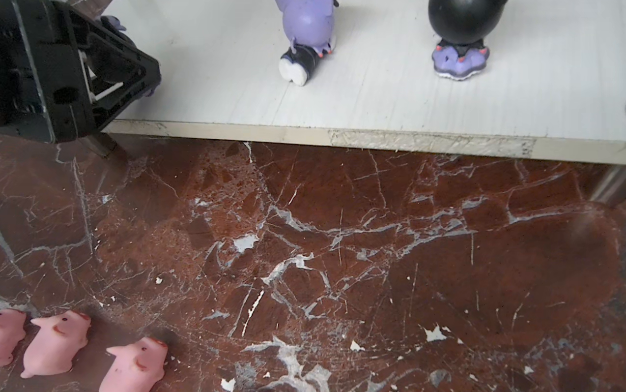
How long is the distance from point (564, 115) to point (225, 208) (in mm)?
248

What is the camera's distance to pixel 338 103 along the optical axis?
225mm

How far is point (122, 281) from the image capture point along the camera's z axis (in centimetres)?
28.7

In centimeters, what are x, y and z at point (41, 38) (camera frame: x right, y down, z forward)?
(-13.4, -7.1, 18.4)

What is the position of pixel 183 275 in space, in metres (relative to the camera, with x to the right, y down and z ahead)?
(-0.105, 0.061, 0.272)

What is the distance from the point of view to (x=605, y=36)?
0.19 metres

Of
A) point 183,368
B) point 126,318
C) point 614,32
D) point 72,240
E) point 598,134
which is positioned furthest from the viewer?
point 72,240

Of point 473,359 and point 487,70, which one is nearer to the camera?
point 473,359

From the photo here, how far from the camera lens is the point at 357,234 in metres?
0.24

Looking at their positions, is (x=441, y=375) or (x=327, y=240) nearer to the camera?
(x=441, y=375)

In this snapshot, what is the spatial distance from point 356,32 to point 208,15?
156mm

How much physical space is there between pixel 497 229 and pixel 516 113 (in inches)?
2.88

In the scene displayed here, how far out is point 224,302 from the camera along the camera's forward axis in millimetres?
247

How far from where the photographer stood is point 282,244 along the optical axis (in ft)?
0.85

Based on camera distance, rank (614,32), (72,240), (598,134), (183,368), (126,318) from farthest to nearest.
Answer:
(72,240) > (126,318) > (183,368) > (614,32) > (598,134)

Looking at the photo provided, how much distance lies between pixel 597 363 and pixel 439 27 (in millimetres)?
189

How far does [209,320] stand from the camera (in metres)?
0.24

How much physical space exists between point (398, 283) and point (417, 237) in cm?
3.5

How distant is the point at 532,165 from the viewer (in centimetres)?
23.1

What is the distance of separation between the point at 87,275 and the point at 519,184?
36.1 cm

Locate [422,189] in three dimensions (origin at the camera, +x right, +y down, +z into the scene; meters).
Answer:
(0.083, -0.003, 0.248)

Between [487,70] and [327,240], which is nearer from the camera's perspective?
[487,70]

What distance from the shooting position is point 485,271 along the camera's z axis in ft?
0.67
